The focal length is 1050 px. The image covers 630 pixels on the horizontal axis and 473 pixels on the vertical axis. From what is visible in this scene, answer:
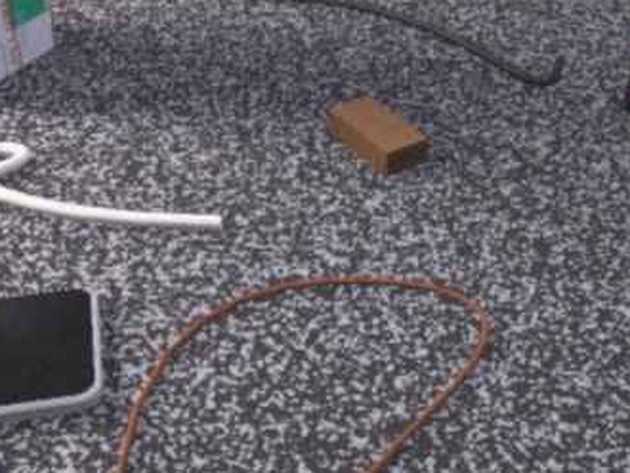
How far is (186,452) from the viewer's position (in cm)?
38.7

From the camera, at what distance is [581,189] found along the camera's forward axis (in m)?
0.520

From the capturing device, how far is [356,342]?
1.420ft

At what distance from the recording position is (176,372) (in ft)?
1.380

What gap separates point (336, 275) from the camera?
1.536 feet

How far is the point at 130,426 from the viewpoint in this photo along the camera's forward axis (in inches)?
15.51
